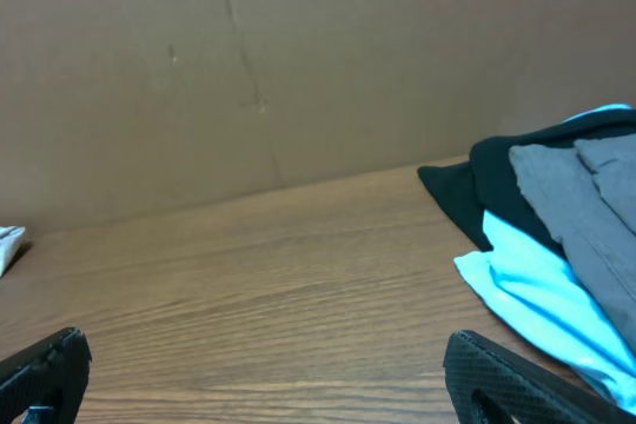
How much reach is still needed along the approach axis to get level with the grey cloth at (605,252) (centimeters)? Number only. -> 18.6
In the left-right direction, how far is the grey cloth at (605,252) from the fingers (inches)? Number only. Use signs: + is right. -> +10.4
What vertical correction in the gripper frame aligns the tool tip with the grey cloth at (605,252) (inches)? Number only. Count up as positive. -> -3.2
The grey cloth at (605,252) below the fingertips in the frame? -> no
